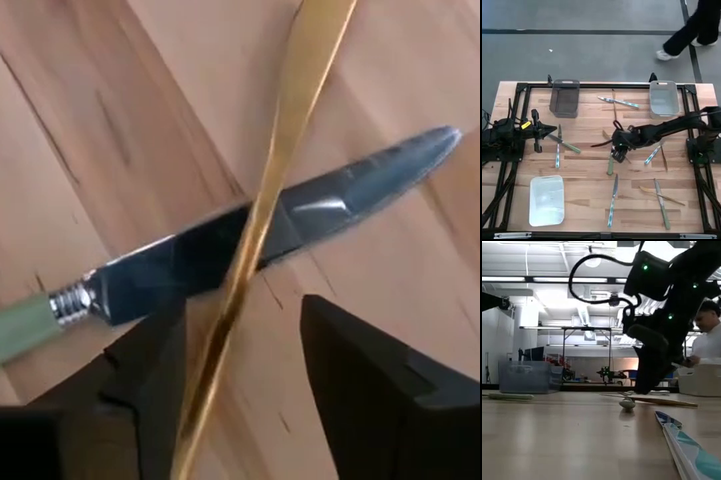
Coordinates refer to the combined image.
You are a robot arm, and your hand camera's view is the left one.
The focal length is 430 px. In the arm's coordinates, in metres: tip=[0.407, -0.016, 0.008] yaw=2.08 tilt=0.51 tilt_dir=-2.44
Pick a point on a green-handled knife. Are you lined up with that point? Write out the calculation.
Green-handled knife: pixel (211, 272)
Spot straight below the gripper: (248, 312)
Gap right in the picture ≈ -0.011 m
Gap up in the picture ≈ 0.012 m
Picture right, in the arm's axes = (cos(yaw), sin(yaw)) = (cos(2.08), sin(2.08)) = (-0.487, 0.873)
Picture up, in the arm's axes = (-sin(yaw), cos(yaw)) = (-0.873, -0.487)
Move = gap right × picture right + gap up × picture up = -0.011 × (-0.487, 0.873) + 0.012 × (-0.873, -0.487) = (-0.005, -0.015) m
Target = tip + move = (0.407, -0.016) + (-0.005, -0.015) = (0.402, -0.031) m
Distance to move = √((-0.005)² + (-0.015)²) = 0.016 m
Lined up (within 0.02 m)? 0.016 < 0.02, so yes
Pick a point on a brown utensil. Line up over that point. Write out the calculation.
Brown utensil: pixel (271, 200)
Spot straight below the gripper: (248, 312)
Gap right in the picture ≈ 0.007 m
Gap up in the picture ≈ 0.033 m
Picture right, in the arm's axes = (cos(yaw), sin(yaw)) = (cos(2.08), sin(2.08)) = (-0.487, 0.873)
Picture up, in the arm's axes = (-sin(yaw), cos(yaw)) = (-0.873, -0.487)
Move = gap right × picture right + gap up × picture up = 0.007 × (-0.487, 0.873) + 0.033 × (-0.873, -0.487) = (-0.032, -0.010) m
Target = tip + move = (0.407, -0.016) + (-0.032, -0.010) = (0.375, -0.026) m
Distance to move = √((-0.032)² + (-0.010)²) = 0.034 m
Already lined up (within 0.02 m)? 0.034 ≥ 0.02, so no
